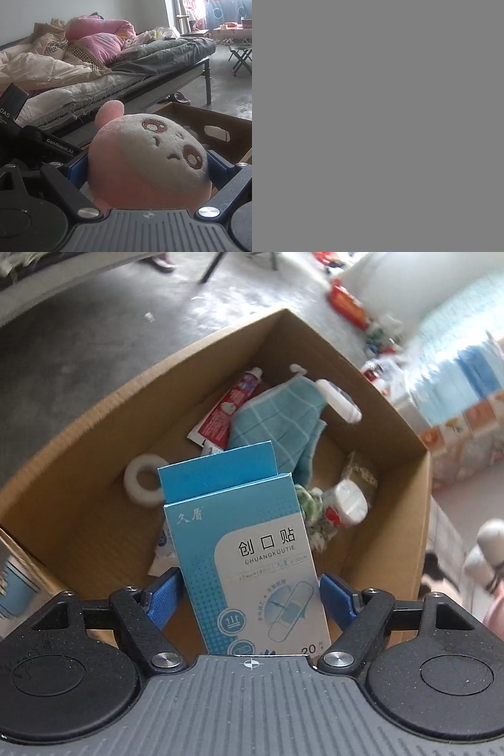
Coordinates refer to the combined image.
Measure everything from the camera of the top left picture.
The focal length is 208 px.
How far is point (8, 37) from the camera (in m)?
2.002
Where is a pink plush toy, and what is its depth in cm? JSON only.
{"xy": [147, 159], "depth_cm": 9.9}
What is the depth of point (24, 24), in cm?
211.8
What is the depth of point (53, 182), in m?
0.072
